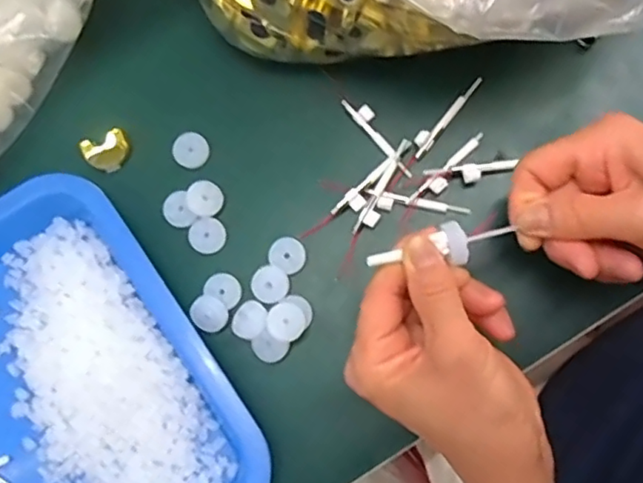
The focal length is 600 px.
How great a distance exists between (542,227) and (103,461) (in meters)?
0.26

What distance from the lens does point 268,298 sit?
0.34 m

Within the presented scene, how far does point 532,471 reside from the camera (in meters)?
0.26

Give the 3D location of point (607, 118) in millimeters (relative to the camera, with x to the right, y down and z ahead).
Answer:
(133, -57, 276)

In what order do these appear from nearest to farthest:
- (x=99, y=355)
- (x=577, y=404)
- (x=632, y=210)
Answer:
(x=632, y=210), (x=99, y=355), (x=577, y=404)

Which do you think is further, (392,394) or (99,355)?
(99,355)

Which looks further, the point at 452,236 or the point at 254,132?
the point at 254,132

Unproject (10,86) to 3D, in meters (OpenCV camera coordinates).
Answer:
(-0.192, -0.095, 0.367)

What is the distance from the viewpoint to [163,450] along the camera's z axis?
1.055 ft

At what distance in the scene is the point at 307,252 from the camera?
343 millimetres

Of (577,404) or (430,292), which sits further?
(577,404)

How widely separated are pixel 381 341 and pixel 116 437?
0.16 m

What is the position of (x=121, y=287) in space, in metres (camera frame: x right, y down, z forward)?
(-0.113, 0.026, 0.338)

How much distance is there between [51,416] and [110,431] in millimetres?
35

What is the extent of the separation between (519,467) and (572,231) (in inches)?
4.21

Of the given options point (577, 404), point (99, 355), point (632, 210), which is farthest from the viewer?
point (577, 404)

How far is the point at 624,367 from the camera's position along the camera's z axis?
352 millimetres

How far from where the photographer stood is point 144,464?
1.047 ft

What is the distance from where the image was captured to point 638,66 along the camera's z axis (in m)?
0.34

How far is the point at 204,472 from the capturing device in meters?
0.33

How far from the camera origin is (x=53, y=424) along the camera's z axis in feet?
1.06

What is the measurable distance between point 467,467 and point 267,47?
24.2 cm
